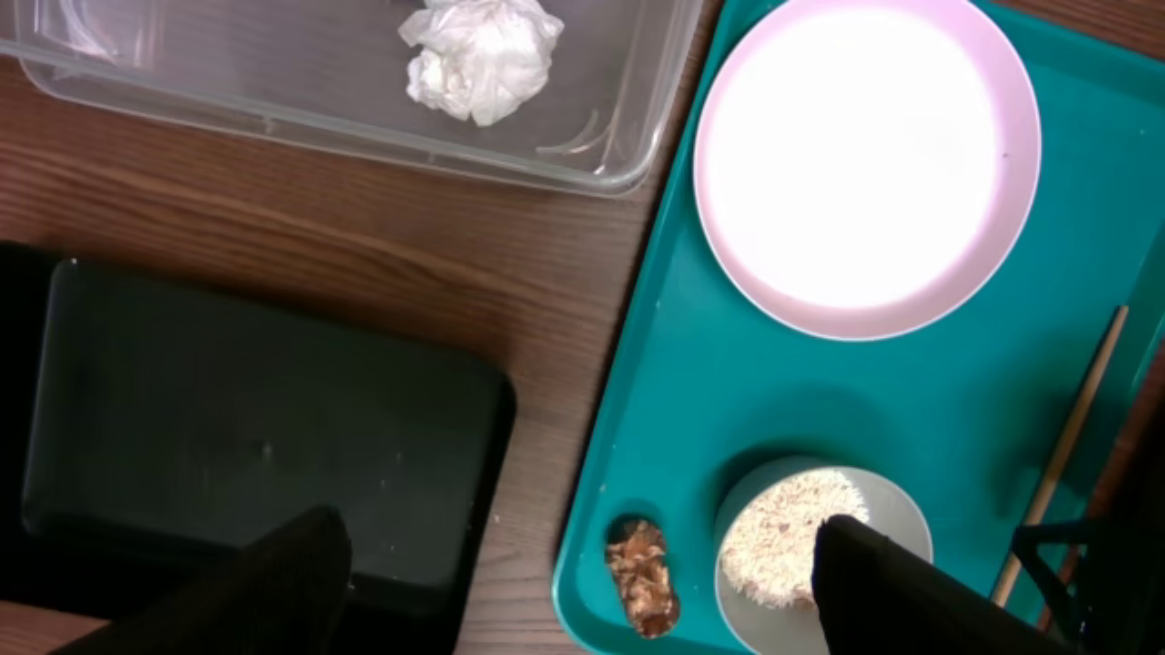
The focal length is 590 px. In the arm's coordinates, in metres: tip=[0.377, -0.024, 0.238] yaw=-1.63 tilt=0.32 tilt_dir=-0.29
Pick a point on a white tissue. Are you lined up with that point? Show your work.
White tissue: at (479, 71)
Going straight down, the gripper lands at: (549, 326)
Error right in the image ≈ -0.034 m
Error up in the image ≈ 0.126 m
Image right, in the arm's axes = (cos(yaw), sin(yaw)) = (cos(-1.63), sin(-1.63)) = (-0.059, -0.998)
Image up, in the arm's axes = (-sin(yaw), cos(yaw)) = (0.998, -0.059)
Move = error right × image right + error up × image up = -0.034 × (-0.059, -0.998) + 0.126 × (0.998, -0.059) = (0.128, 0.026) m
New position = tip + move = (0.377, -0.024) + (0.128, 0.026) = (0.505, 0.002) m
Distance to move = √(0.128² + 0.026²) = 0.131 m
Lined up (within 0.02 m)? 0.131 ≥ 0.02, so no
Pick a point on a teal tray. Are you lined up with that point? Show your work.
Teal tray: at (932, 406)
Going straight down, the gripper lands at: (549, 326)
Error right in the image ≈ 0.231 m
Error up in the image ≈ -0.049 m
Image right, in the arm's axes = (cos(yaw), sin(yaw)) = (cos(-1.63), sin(-1.63)) = (-0.059, -0.998)
Image up, in the arm's axes = (-sin(yaw), cos(yaw)) = (0.998, -0.059)
Move = error right × image right + error up × image up = 0.231 × (-0.059, -0.998) + (-0.049) × (0.998, -0.059) = (-0.063, -0.228) m
New position = tip + move = (0.377, -0.024) + (-0.063, -0.228) = (0.314, -0.252) m
Distance to move = √((-0.063)² + (-0.228)²) = 0.237 m
Lined up (within 0.02 m)? 0.237 ≥ 0.02, so no
